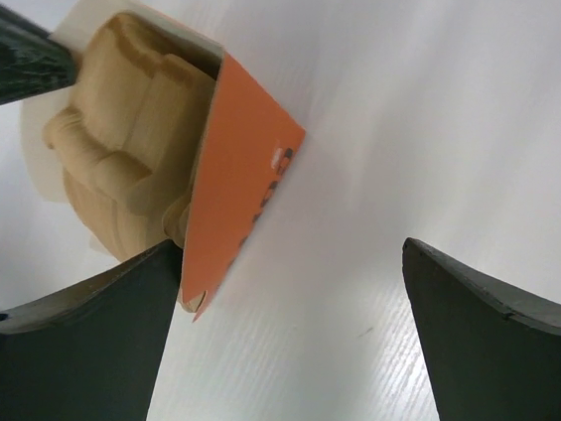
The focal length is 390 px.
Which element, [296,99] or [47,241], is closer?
[296,99]

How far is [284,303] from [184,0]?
0.668 ft

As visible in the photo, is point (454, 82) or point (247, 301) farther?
point (247, 301)

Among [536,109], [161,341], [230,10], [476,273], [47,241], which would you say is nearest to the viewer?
[476,273]

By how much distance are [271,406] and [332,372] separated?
0.147 ft

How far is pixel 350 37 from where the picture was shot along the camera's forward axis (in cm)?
22.8

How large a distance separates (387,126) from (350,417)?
0.175 m

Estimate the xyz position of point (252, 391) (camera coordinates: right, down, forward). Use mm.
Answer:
(-17, 114, 245)

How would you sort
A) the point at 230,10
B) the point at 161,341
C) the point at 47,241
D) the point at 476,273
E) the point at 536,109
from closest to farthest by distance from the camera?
the point at 476,273 < the point at 161,341 < the point at 536,109 < the point at 230,10 < the point at 47,241

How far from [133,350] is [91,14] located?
111mm

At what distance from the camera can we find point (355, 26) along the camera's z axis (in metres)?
0.227

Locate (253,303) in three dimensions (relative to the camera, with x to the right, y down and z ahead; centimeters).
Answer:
(-1.7, 5.8, 24.4)

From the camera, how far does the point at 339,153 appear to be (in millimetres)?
230

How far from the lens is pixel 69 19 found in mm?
131

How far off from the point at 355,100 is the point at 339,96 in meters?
0.010

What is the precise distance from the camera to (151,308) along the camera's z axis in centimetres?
12.1

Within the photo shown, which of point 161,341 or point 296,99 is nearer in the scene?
point 161,341

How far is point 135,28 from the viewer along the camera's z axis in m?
0.136

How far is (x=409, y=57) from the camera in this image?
221 millimetres

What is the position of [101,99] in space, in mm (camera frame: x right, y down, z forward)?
(-63, -39, 138)

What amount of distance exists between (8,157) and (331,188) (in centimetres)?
23.0

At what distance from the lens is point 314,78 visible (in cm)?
23.3

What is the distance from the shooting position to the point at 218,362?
250mm
